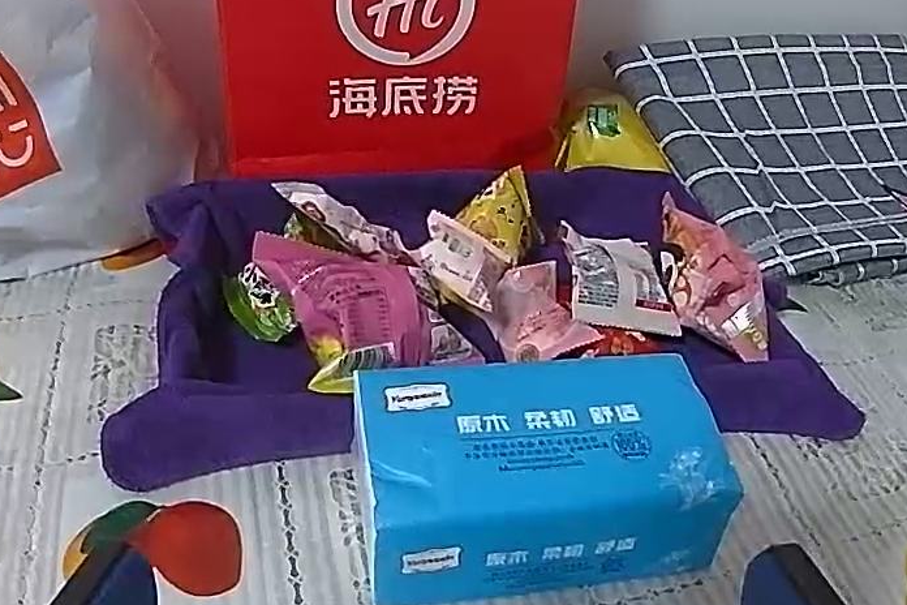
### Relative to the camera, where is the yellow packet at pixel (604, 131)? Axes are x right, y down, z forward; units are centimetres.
(11.6, -14.9, 57.5)

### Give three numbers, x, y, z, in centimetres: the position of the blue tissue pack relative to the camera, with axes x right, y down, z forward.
(2.1, 5.6, 30.7)

